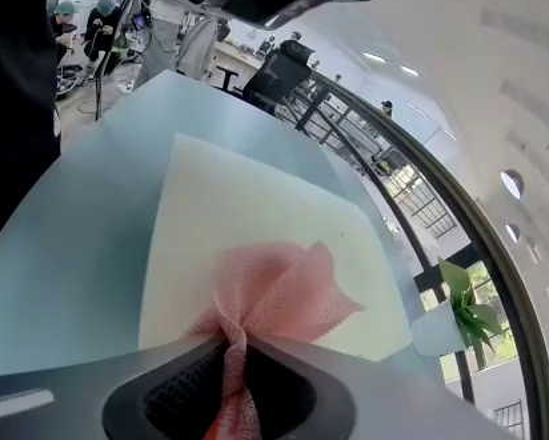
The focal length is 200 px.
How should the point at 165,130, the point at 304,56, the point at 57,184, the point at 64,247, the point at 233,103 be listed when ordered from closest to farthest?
the point at 64,247, the point at 57,184, the point at 165,130, the point at 233,103, the point at 304,56

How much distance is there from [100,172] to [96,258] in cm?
11.5

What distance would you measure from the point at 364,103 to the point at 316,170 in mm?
757

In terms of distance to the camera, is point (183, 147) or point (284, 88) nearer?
point (183, 147)

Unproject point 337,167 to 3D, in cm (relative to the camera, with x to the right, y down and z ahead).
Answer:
(23.6, -19.3, 74.4)

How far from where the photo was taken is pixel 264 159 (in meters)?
0.429

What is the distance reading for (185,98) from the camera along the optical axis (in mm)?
426

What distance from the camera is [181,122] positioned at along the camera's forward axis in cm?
34.3

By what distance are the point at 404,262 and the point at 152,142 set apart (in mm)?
701

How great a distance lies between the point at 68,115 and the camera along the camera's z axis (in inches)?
39.77

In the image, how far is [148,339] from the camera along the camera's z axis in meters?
0.099

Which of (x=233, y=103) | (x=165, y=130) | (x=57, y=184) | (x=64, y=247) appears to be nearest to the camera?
(x=64, y=247)

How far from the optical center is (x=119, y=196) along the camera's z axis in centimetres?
17.6

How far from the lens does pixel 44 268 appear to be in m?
0.092

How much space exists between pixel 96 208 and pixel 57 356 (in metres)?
0.140

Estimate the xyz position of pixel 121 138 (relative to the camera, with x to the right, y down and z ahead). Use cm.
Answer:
(-21.6, -12.5, 23.0)

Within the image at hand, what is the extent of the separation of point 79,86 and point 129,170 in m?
2.418

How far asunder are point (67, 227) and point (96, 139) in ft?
0.505

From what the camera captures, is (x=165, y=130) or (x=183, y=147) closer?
(x=183, y=147)

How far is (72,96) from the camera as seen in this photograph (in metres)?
1.135

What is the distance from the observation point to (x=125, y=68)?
2.006 metres

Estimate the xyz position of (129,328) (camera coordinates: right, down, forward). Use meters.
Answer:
(-0.105, 0.083, 0.114)

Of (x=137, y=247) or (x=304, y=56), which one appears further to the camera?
(x=304, y=56)
